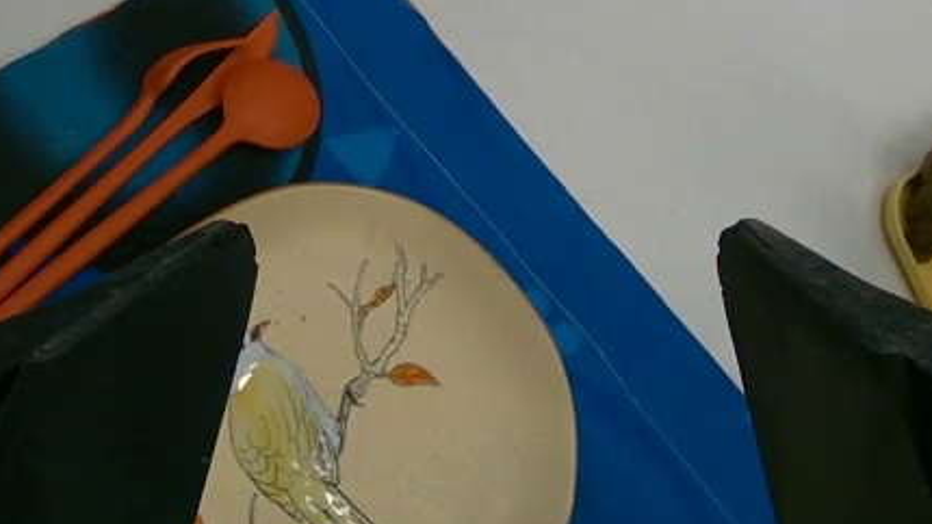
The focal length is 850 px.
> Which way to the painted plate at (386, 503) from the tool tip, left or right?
Easy: left.
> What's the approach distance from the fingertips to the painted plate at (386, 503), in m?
Still 0.016 m.
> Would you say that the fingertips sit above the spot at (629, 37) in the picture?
No.
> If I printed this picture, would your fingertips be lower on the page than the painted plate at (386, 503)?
No.
